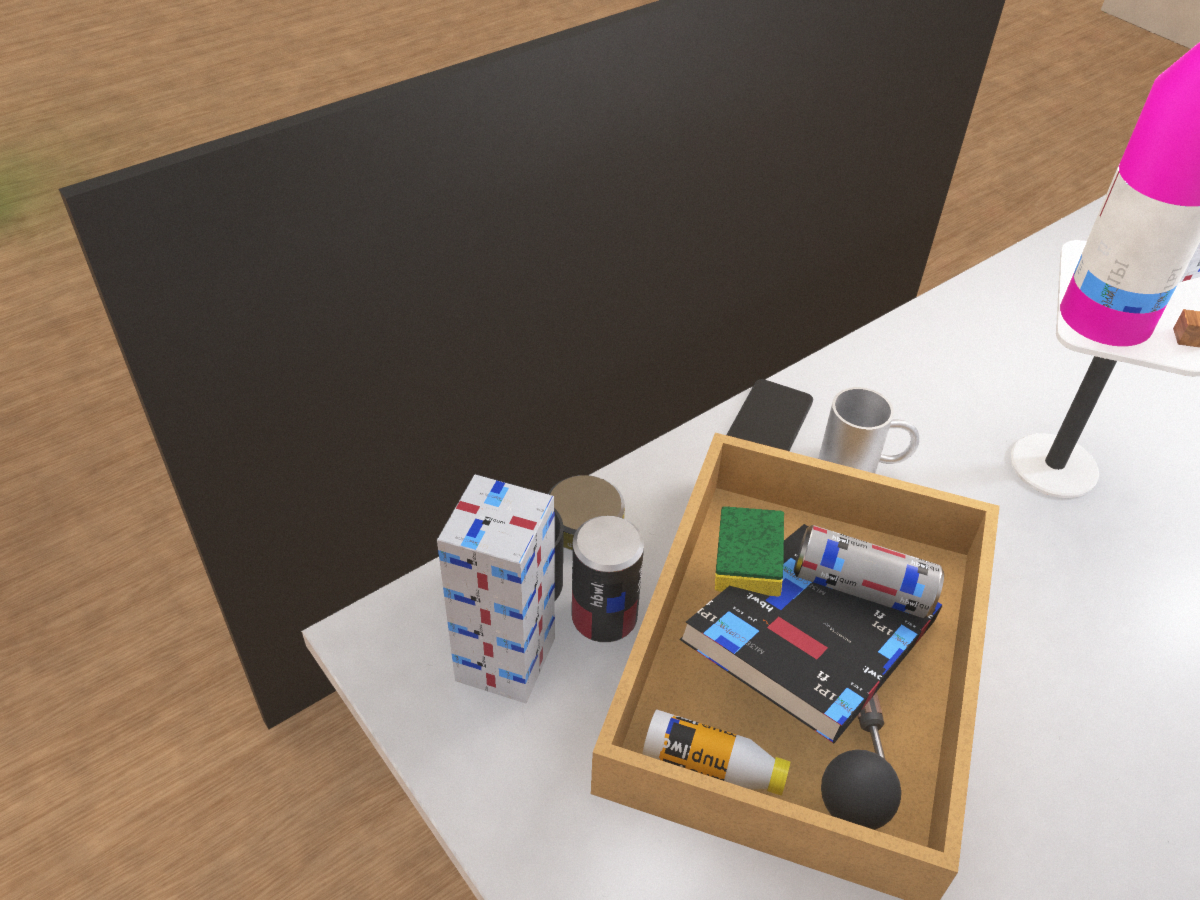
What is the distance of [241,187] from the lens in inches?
44.67

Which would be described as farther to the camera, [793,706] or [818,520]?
[818,520]

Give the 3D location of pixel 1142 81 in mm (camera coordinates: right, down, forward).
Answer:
(1685, -1144, 3361)

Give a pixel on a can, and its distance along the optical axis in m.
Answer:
[606, 578], 0.985 m

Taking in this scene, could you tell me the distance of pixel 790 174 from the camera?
1724 mm

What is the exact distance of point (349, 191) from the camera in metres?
1.222

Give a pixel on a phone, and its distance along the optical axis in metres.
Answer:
(771, 415), 1.281 metres

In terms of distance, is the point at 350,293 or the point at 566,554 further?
the point at 350,293

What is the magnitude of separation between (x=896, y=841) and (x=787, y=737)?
0.524 feet

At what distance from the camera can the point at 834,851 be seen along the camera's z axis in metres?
0.880

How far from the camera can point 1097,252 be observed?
3.232ft

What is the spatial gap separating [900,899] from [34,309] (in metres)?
2.293

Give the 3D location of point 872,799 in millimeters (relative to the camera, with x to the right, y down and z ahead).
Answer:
(225, 288, 892)

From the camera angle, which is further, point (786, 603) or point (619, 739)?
point (786, 603)

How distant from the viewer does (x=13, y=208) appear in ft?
8.946

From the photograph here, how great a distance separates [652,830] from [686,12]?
992 millimetres

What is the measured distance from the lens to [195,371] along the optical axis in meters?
1.238

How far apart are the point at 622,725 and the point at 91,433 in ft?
5.420

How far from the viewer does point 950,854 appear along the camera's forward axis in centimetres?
84.8
